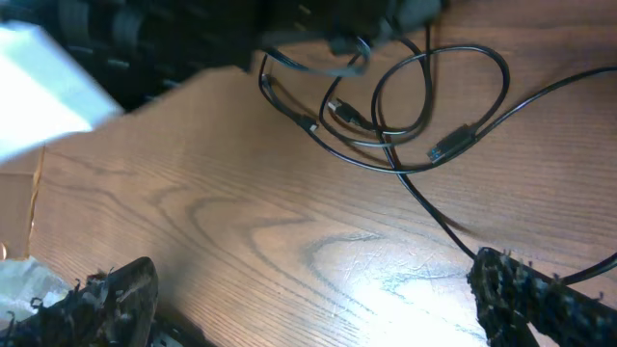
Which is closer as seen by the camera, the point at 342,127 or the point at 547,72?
the point at 547,72

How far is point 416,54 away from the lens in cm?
30.4

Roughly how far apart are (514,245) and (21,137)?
1.037 feet

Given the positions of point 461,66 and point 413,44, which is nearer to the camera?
point 461,66

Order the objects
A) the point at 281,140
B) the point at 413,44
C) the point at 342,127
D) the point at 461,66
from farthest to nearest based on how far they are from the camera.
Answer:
1. the point at 281,140
2. the point at 342,127
3. the point at 413,44
4. the point at 461,66

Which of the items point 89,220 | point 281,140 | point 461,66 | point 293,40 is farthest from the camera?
point 89,220

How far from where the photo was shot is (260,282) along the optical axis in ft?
1.267

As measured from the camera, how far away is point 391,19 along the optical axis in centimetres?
21.0

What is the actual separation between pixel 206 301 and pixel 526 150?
0.415m

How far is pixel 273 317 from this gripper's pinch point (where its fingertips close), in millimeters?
312

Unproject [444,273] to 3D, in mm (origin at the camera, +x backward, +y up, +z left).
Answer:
(-278, -90, -124)

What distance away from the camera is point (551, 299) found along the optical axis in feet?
0.214

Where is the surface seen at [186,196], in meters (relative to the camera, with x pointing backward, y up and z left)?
(-0.472, -0.036, 0.180)

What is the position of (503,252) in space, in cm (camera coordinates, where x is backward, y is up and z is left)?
(-26.0, -6.7, -16.6)

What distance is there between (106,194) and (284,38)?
0.586 meters

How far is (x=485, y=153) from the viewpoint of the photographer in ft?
0.882

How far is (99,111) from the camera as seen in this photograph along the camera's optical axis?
121 millimetres

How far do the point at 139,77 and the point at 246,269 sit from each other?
1.057 ft

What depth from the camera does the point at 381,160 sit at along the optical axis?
31.7 centimetres

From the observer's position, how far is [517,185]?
25.5 cm

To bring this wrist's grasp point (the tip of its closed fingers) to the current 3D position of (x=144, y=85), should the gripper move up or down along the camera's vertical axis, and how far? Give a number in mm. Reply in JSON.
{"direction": "up", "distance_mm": 70}

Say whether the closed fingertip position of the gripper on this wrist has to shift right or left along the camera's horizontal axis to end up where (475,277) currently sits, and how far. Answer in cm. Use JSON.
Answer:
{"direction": "right", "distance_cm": 5.1}

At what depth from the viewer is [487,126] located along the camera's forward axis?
26.9 cm

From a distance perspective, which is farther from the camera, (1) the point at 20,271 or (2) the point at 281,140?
(1) the point at 20,271

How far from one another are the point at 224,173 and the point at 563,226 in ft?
1.213

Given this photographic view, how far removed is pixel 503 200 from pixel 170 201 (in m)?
0.446

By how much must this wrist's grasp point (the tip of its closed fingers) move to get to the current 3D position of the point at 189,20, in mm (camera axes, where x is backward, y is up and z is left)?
(-23, 92, 44)
